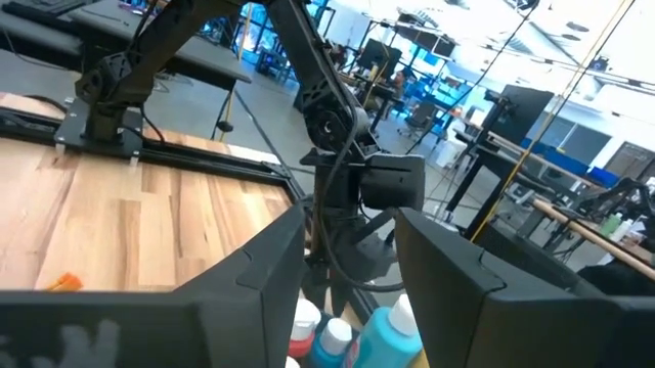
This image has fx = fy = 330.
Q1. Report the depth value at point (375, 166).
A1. About 373 mm.

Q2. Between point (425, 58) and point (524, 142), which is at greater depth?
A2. I'd go with point (425, 58).

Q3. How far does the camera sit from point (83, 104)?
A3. Close to 649 mm.

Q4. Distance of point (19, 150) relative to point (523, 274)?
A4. 663 mm

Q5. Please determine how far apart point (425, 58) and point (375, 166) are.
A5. Estimated: 5185 mm.

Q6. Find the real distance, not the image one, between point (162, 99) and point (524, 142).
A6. Roughly 3134 mm in a straight line.

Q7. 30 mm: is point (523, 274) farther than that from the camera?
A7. yes

